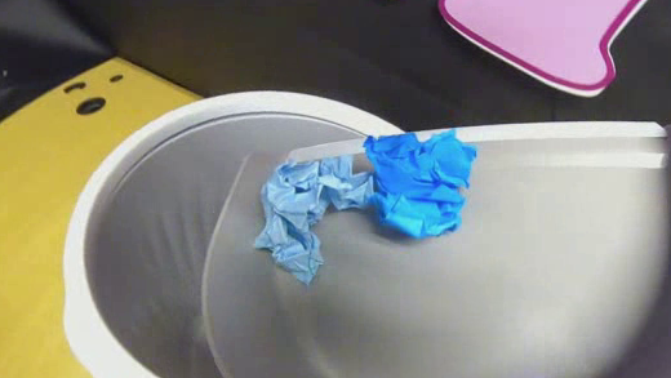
Operator: Can you tell how far the light blue wad at column 300, row 205 is from the camera, in centimeters? Roughly is fine. Leave out the unit.
Robot: 17
Operator: How far is the dustpan at column 475, row 342 located from the light blue wad at column 300, row 205, in centimeters? Roughly is fine. Leave out the unit.
Robot: 9
Operator: Note to self: check how much farther the darker blue wad at column 416, row 179 is from the camera than the dustpan at column 475, row 342. (in centimeters) Roughly is fine. Leave out the unit.
Robot: 3
Operator: How far back from the lens is pixel column 413, row 178, in centimeters? Roughly is fine. Leave out the unit.
Robot: 16
Operator: How far is pixel column 460, row 324 from where the picture was taken, in centimeters? Roughly is fine. Leave out the unit.
Robot: 13
Operator: Looking at this photo, would you say pixel column 354, row 333 is nearer to the camera than pixel column 476, row 356? True or false?
Robot: false
Operator: Give an estimate of the distance between pixel column 565, row 137 and the darker blue wad at column 416, row 179. (in centimeters) Roughly is fine. Leave out the unit.
Robot: 6
Operator: How far would I have to move to get from pixel column 460, row 324 to pixel column 413, row 178 in a straight line, in centimeters? Roughly is fine. Leave out the unit.
Robot: 7
